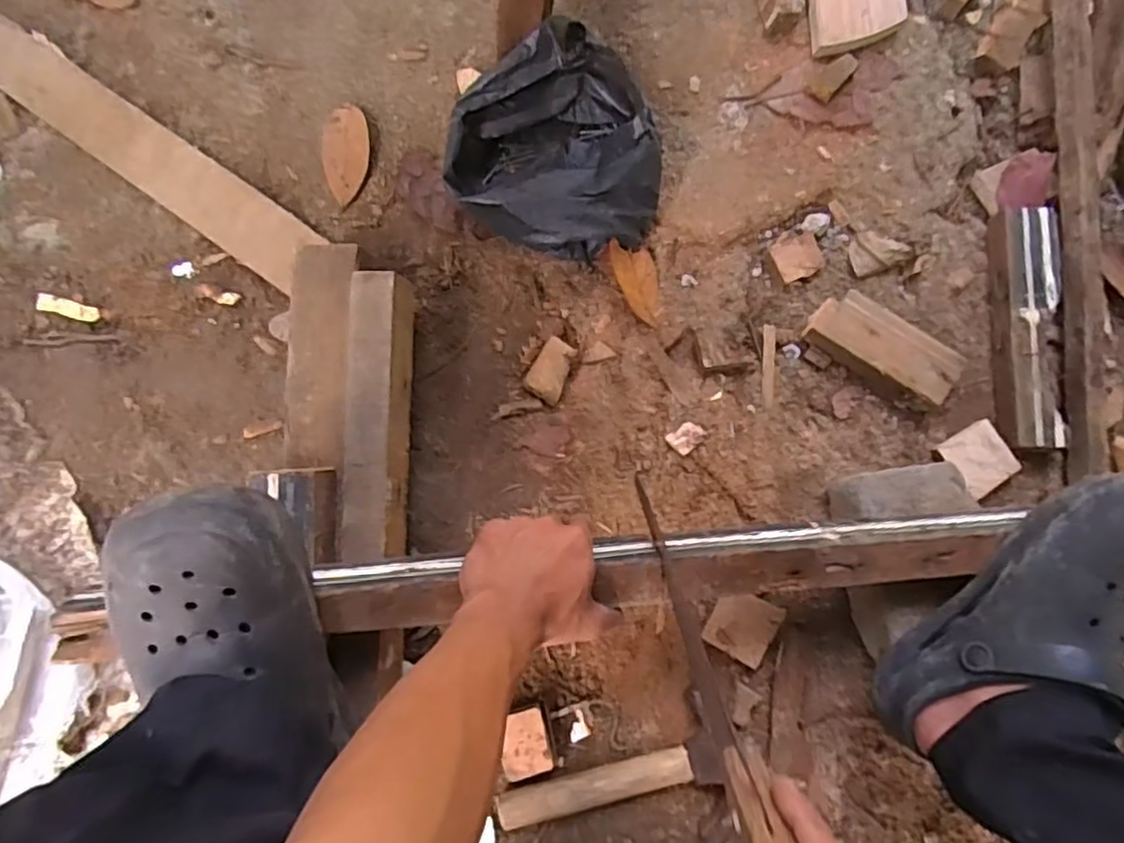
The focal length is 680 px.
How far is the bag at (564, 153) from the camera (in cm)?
64.4
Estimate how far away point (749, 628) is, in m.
0.618
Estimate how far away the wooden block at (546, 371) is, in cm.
65.6
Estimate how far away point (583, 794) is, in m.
0.582
